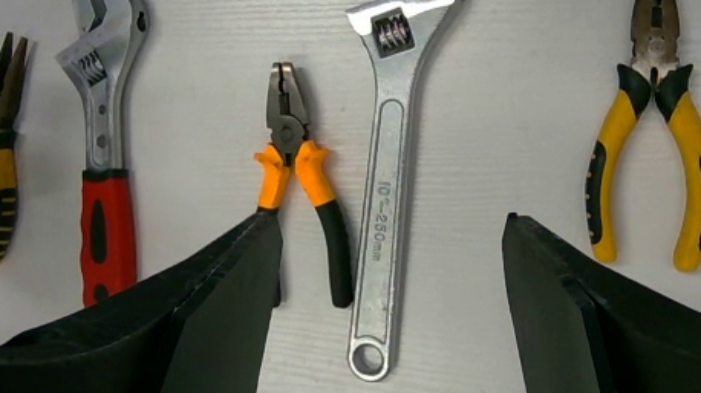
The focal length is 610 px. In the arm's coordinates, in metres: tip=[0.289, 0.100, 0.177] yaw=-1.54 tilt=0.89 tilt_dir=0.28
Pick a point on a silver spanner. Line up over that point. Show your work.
Silver spanner: pixel (398, 26)
Where the gripper would land: (491, 181)
Offset right in the image ~ -0.046 m
Offset up in the image ~ 0.082 m
Image right, in the arm's axes = (cos(yaw), sin(yaw)) = (cos(-1.54), sin(-1.54)) = (0.031, -1.000)
Image up, in the arm's axes = (-sin(yaw), cos(yaw)) = (1.000, 0.031)
Move = offset right * image right + offset up * image up = -0.046 * (0.031, -1.000) + 0.082 * (1.000, 0.031) = (0.081, 0.049) m
Target = tip + move = (0.289, 0.100) + (0.081, 0.049) = (0.370, 0.149) m
Distance to move = sqrt(0.081**2 + 0.049**2) = 0.095 m
Lined up before the move (within 0.02 m)? 0.095 >= 0.02, so no
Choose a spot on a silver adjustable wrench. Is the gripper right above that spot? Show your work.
Silver adjustable wrench: pixel (109, 11)
Where the gripper would land: (491, 181)
Offset right in the image ~ -0.233 m
Offset up in the image ~ 0.104 m
Image right, in the arm's axes = (cos(yaw), sin(yaw)) = (cos(-1.54), sin(-1.54)) = (0.031, -1.000)
Image up, in the arm's axes = (-sin(yaw), cos(yaw)) = (1.000, 0.031)
Move = offset right * image right + offset up * image up = -0.233 * (0.031, -1.000) + 0.104 * (1.000, 0.031) = (0.097, 0.236) m
Target = tip + move = (0.289, 0.100) + (0.097, 0.236) = (0.386, 0.336) m
Distance to move = sqrt(0.097**2 + 0.236**2) = 0.255 m
Lined up (within 0.02 m)? 0.255 >= 0.02, so no
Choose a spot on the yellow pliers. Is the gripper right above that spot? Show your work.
Yellow pliers: pixel (657, 75)
Where the gripper would land: (491, 181)
Offset right in the image ~ 0.081 m
Offset up in the image ~ 0.052 m
Image right, in the arm's axes = (cos(yaw), sin(yaw)) = (cos(-1.54), sin(-1.54)) = (0.031, -1.000)
Image up, in the arm's axes = (-sin(yaw), cos(yaw)) = (1.000, 0.031)
Move = offset right * image right + offset up * image up = 0.081 * (0.031, -1.000) + 0.052 * (1.000, 0.031) = (0.055, -0.079) m
Target = tip + move = (0.289, 0.100) + (0.055, -0.079) = (0.344, 0.021) m
Distance to move = sqrt(0.055**2 + (-0.079)**2) = 0.096 m
Lined up (within 0.02 m)? 0.096 >= 0.02, so no
